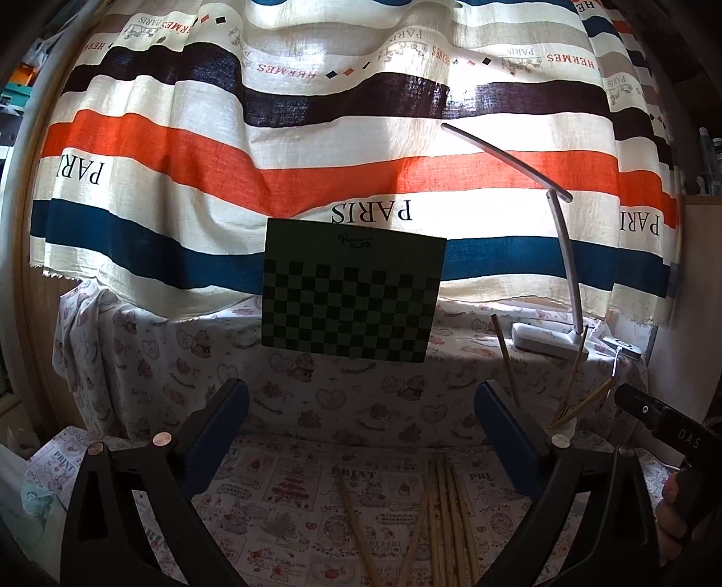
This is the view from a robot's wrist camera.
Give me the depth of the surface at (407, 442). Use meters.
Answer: Somewhere near 0.338 meters.
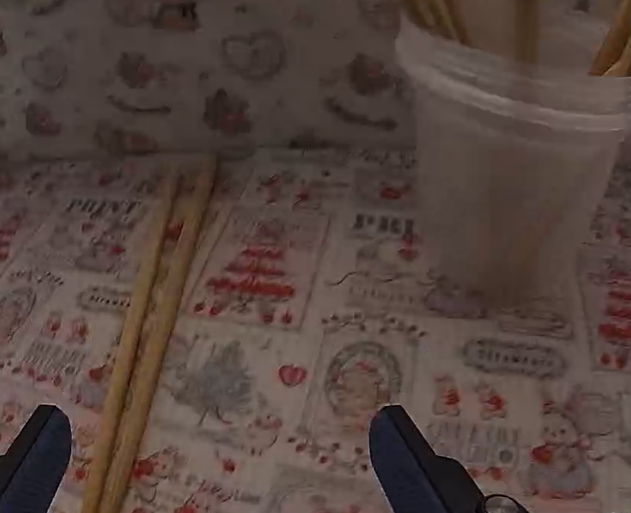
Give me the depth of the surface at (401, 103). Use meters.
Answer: Somewhere near 0.245 meters.
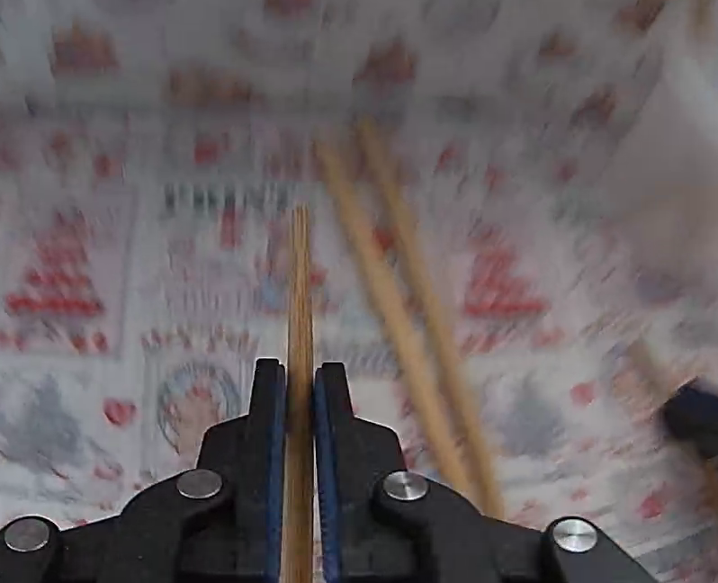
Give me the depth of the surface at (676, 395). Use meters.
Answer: Somewhere near 0.214 meters.
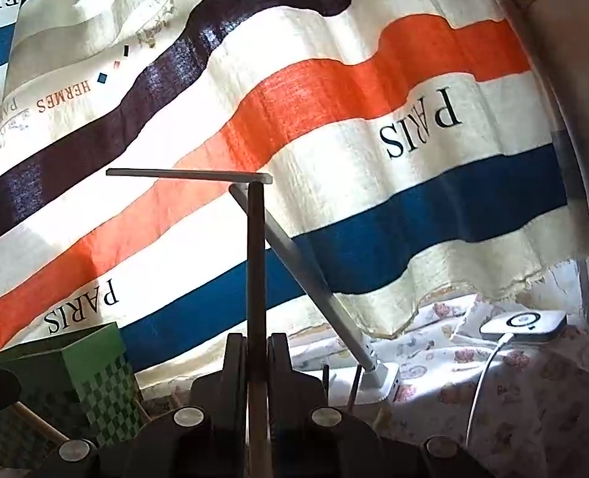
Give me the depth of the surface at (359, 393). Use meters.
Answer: Somewhere near 0.316 meters.
